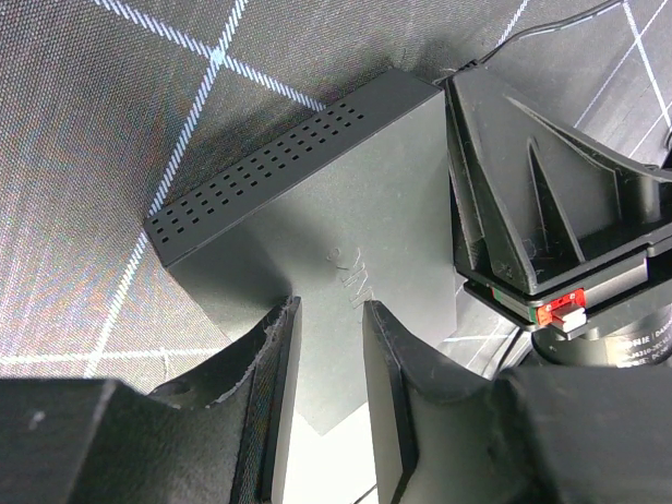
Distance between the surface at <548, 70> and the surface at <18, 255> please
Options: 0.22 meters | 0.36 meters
0.22 meters

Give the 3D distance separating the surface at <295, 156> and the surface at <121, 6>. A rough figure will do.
0.06 meters

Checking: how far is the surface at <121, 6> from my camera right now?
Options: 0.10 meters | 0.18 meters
0.10 meters

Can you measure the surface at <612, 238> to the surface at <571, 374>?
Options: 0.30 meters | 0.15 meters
0.15 meters

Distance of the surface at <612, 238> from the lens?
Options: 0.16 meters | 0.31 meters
0.16 meters

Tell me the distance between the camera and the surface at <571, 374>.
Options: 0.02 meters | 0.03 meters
0.03 meters

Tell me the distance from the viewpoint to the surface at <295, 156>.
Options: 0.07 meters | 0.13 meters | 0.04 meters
0.13 meters

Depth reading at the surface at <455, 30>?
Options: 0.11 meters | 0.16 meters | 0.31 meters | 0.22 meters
0.16 meters

